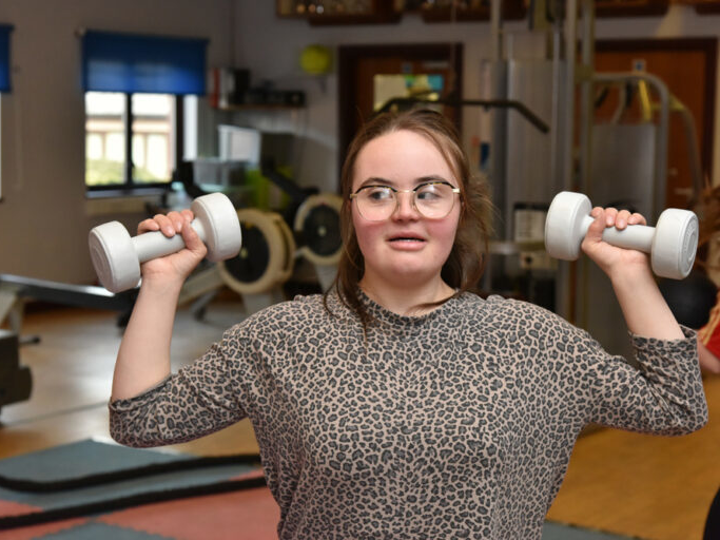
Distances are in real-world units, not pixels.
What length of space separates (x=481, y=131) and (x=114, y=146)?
452 centimetres

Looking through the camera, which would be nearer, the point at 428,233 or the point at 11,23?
the point at 428,233

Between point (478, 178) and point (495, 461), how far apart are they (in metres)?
0.44

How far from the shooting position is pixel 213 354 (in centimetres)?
147

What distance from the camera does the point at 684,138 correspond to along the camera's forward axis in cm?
787

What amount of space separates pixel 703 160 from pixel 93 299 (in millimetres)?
4468

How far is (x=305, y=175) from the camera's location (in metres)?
9.46

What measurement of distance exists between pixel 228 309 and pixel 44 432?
3.47 meters

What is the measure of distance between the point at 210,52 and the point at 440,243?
8435 millimetres

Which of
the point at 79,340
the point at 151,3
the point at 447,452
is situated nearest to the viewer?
the point at 447,452

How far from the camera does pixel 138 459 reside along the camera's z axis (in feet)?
14.8

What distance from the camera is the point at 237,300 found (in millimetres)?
8794

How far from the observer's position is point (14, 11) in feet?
25.7

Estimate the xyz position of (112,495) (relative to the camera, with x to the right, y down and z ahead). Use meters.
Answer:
(-0.95, 0.86, 4.07)

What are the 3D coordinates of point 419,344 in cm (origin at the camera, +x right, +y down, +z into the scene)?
(8, 10, 141)

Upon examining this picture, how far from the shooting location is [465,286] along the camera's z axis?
1545mm

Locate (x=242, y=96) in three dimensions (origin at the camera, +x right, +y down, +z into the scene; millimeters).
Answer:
(-1017, -1507, 9263)

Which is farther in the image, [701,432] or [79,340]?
[79,340]

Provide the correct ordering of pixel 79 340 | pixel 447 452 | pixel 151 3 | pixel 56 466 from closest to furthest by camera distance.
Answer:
pixel 447 452 < pixel 56 466 < pixel 79 340 < pixel 151 3

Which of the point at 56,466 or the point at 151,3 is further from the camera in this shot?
the point at 151,3

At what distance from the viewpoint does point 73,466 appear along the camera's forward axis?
14.5 feet

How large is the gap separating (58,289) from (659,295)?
16.4 feet

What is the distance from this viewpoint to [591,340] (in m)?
1.49
